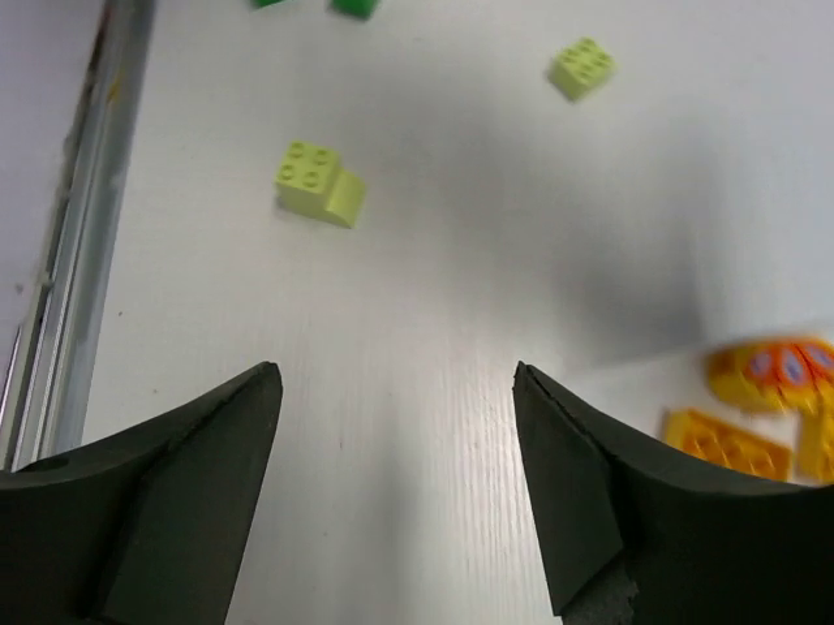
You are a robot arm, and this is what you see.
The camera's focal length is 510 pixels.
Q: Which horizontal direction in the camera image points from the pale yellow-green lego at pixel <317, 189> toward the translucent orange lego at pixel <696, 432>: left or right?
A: Right
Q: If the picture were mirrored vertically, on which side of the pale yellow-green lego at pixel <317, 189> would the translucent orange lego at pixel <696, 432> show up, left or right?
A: Right
